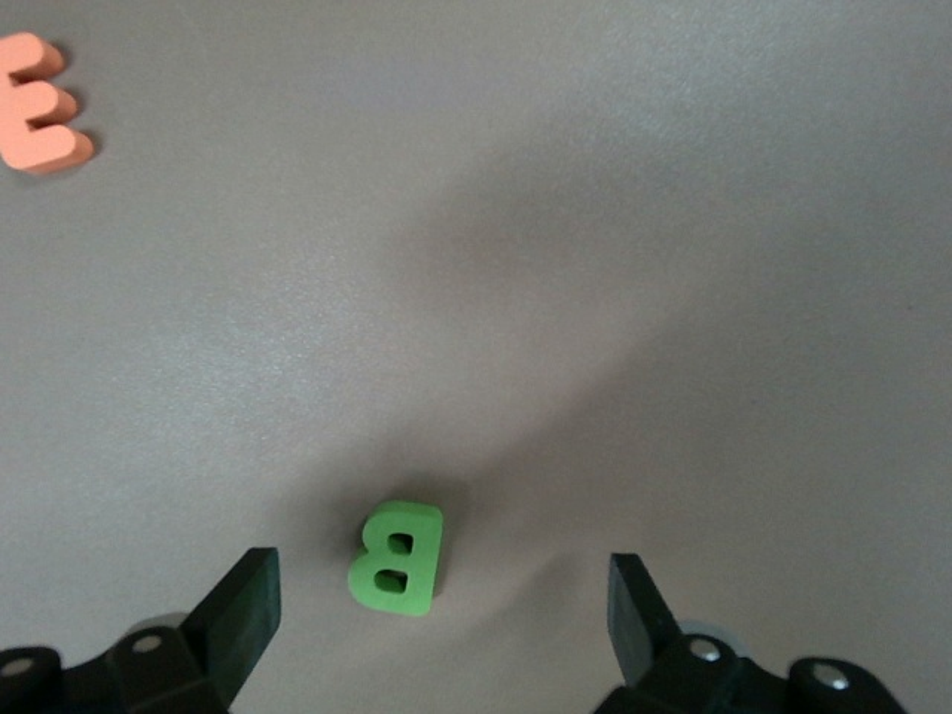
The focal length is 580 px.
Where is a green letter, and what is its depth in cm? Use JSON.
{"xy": [391, 579], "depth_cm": 17.0}
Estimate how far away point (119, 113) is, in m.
0.16
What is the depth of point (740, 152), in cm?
15.8
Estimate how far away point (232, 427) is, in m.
0.17
